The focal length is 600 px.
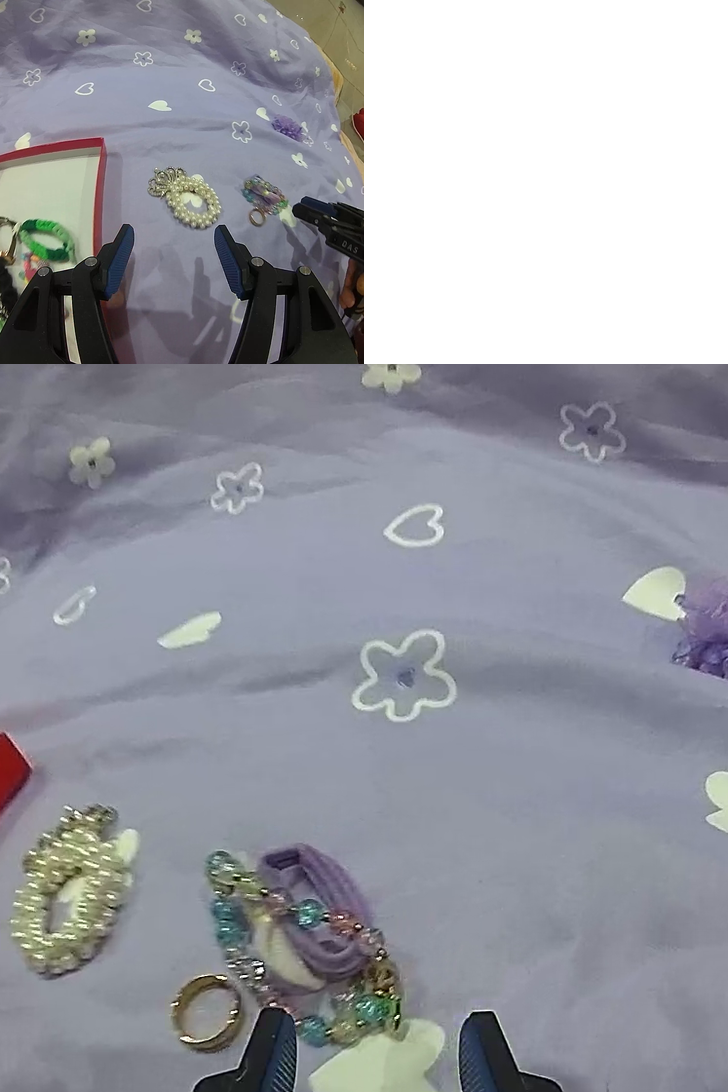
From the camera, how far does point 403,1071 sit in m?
0.133

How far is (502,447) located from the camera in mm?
360

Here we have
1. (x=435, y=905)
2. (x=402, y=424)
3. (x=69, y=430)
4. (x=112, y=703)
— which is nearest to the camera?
(x=435, y=905)

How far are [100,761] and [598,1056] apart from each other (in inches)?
9.75

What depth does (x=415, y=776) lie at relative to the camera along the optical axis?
0.208m

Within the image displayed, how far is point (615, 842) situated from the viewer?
0.168 m

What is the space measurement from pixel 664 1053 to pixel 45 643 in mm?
427

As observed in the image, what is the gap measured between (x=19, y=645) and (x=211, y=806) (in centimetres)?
28.6

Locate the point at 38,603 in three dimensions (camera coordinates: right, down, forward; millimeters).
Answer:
(-255, -112, 424)

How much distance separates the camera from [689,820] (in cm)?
16.7

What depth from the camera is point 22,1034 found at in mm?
168

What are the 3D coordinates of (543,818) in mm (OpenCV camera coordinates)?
(57, 27, 182)

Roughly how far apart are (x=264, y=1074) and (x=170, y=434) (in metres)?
0.468

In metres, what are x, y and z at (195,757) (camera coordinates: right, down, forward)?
(-0.071, 0.011, 0.249)

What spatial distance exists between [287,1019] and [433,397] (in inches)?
15.61

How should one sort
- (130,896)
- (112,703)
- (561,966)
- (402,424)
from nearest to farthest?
(561,966), (130,896), (112,703), (402,424)

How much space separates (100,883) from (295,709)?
0.346 feet

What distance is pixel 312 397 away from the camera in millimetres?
395

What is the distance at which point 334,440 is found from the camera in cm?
39.5

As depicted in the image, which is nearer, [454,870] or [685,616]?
[454,870]

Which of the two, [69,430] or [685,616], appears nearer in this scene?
[685,616]

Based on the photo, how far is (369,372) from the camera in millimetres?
379

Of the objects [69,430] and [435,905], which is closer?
[435,905]
